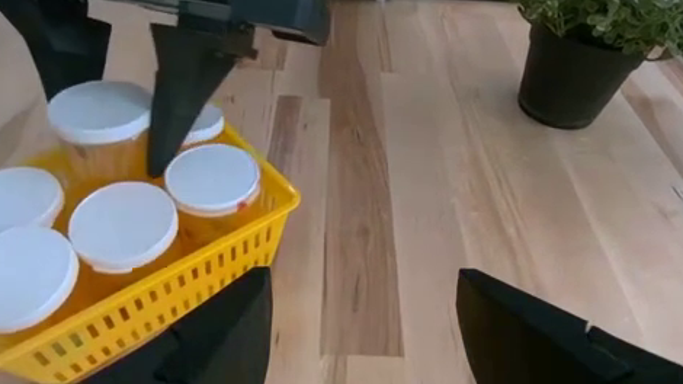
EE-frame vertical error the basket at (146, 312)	6.2 centimeters down
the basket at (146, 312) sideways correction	9.1 centimeters to the left
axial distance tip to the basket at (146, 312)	8.3 centimeters
